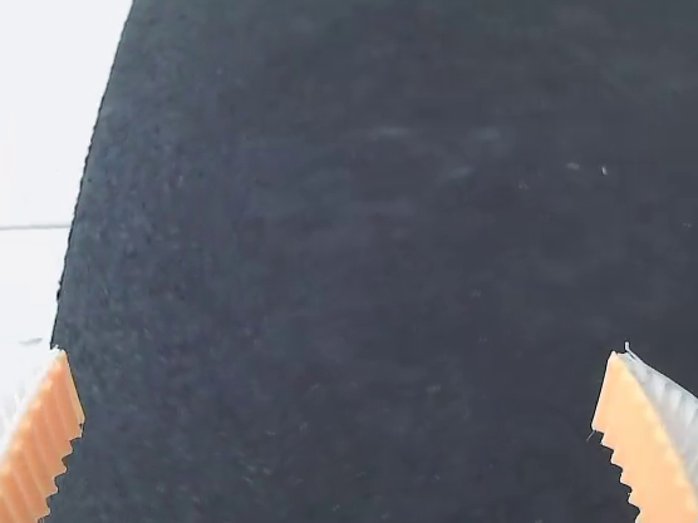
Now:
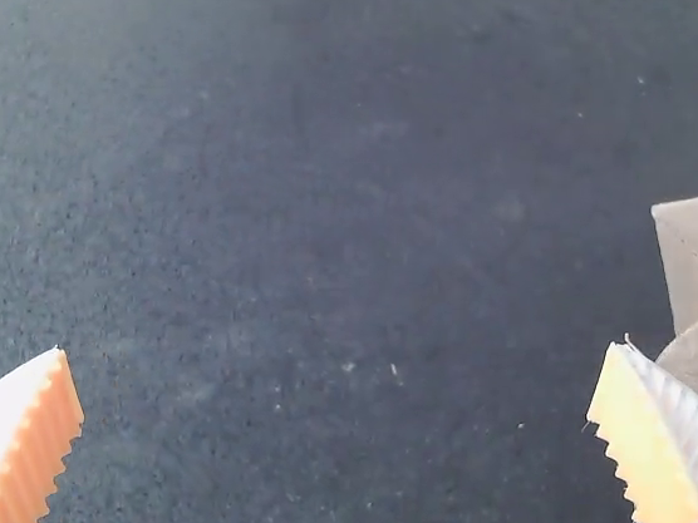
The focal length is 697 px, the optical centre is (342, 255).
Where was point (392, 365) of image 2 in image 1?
[602, 169]
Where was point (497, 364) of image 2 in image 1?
[670, 181]
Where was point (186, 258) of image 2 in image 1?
[442, 76]
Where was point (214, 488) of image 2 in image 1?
[476, 241]
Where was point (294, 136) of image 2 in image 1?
[515, 7]
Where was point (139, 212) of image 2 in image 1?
[397, 39]
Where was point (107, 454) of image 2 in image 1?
[381, 211]
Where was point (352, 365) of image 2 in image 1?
[575, 164]
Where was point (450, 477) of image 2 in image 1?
[645, 251]
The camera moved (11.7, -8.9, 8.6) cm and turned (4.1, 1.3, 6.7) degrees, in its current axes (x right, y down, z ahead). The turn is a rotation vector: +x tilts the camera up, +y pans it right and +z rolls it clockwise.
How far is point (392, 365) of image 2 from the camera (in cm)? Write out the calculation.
Match in image 1: (602, 169)
Lens distortion: too large to triangulate
Depth by eye: about 30.1 cm
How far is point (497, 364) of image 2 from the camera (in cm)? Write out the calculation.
Match in image 1: (670, 181)
Lens distortion: too large to triangulate
Depth by eye: about 29.8 cm
